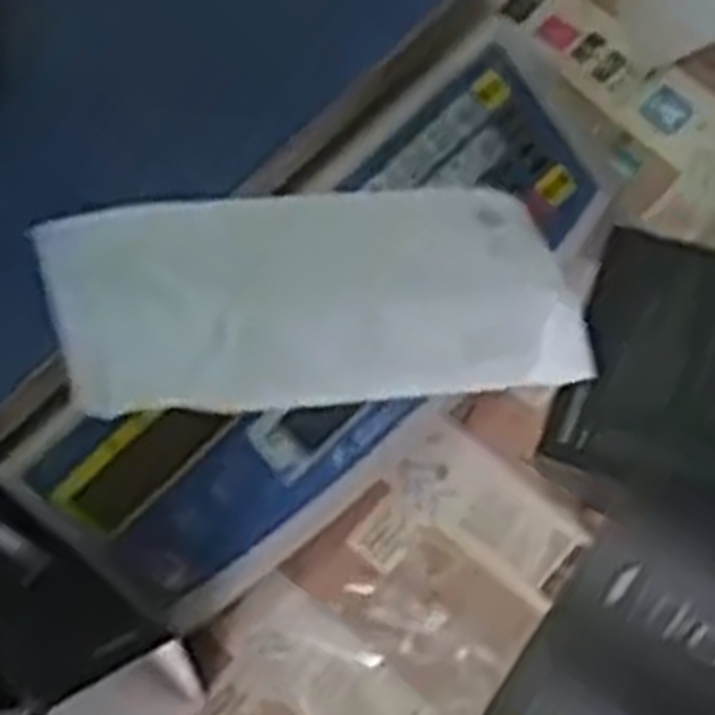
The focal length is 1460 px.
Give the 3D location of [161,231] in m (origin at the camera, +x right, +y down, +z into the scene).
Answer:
(-0.064, -0.041, 0.502)

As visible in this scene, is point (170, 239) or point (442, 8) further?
point (442, 8)

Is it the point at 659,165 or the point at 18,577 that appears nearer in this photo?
the point at 18,577

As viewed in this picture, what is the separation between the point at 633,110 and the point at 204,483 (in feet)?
0.873

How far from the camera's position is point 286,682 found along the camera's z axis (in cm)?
59.6

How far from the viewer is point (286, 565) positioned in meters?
0.616

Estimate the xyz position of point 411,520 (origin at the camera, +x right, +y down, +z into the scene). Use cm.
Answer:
(2.3, 6.9, 61.7)

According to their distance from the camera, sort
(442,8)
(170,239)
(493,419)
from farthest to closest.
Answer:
(493,419) > (442,8) > (170,239)

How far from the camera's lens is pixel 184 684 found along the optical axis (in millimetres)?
600

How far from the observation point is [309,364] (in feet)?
1.672

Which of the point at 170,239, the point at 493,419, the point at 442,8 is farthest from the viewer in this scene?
the point at 493,419

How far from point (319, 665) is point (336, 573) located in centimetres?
3.9

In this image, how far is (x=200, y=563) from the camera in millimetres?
577

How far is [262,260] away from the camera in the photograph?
50.6 cm

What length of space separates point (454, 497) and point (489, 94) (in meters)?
0.166

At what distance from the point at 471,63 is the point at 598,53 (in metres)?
0.126

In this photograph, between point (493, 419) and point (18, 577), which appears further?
point (493, 419)

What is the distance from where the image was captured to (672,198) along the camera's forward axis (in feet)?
2.143

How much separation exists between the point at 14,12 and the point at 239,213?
0.135 meters

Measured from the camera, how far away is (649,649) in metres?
0.459

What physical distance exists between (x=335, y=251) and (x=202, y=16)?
0.407ft

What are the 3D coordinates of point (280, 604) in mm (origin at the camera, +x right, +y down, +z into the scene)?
(-32, 103, 608)

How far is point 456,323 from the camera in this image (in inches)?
20.75
